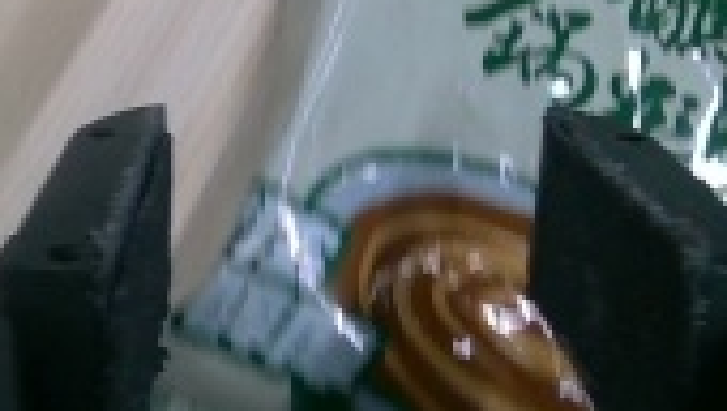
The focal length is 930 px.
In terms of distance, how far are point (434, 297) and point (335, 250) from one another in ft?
0.05

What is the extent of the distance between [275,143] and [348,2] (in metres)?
0.03

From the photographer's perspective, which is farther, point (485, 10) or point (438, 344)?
point (485, 10)

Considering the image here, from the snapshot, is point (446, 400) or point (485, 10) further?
point (485, 10)

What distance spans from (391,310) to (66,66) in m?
0.06

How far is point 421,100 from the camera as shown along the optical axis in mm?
149

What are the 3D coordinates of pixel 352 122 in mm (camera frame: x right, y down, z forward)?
(-2, -13, 147)

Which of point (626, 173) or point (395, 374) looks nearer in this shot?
point (626, 173)

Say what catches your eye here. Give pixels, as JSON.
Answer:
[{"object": "green snack pouch", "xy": [630, 104]}]

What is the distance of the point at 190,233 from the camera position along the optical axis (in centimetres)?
14.0

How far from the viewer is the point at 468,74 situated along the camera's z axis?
15.1 centimetres

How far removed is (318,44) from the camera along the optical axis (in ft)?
0.49

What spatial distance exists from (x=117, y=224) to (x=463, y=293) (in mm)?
71

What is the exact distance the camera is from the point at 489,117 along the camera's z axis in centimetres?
14.9

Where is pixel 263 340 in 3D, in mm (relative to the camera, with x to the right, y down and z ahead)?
(-15, 19, 133)

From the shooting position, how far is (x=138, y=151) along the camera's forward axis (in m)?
0.09

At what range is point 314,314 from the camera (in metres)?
0.14

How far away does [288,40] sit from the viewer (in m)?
0.15
